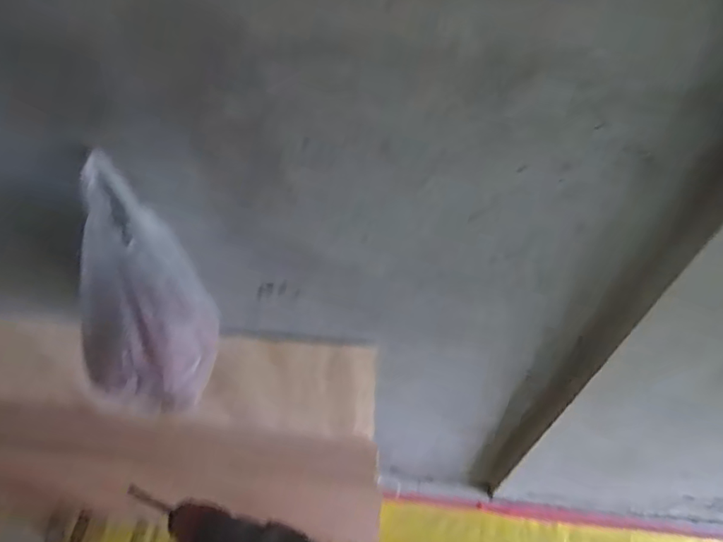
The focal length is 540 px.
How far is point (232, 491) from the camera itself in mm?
1847

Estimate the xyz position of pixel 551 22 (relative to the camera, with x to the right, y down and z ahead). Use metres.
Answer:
(0.219, -0.286, 0.621)

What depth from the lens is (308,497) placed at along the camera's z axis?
1806 millimetres

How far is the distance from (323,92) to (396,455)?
1.76 metres

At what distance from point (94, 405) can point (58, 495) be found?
15.53 inches

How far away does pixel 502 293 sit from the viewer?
1.04 m

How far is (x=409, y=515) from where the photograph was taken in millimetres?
2054

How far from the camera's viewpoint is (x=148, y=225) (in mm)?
916

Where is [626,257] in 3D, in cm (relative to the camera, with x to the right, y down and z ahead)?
(48.2, -2.4, 97.7)

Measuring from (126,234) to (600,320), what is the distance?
35.82 inches

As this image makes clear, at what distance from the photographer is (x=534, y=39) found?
0.64 metres

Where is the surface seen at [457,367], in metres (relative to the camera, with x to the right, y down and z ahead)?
(0.360, 0.360, 2.007)

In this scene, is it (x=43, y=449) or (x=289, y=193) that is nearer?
(x=289, y=193)

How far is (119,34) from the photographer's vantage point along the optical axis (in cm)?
69.4

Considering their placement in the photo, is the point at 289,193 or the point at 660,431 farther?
the point at 660,431

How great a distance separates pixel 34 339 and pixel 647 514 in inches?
83.95

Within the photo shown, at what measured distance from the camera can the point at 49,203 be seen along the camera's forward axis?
155.9 cm

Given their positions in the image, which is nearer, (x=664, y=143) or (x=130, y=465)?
(x=664, y=143)

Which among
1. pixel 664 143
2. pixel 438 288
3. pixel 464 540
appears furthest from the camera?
pixel 464 540

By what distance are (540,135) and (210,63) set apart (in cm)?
45.5

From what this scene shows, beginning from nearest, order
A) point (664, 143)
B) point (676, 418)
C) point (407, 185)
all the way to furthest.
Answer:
point (664, 143) < point (407, 185) < point (676, 418)

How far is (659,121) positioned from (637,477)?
4.866 ft

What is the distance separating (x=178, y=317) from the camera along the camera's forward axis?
0.95 meters
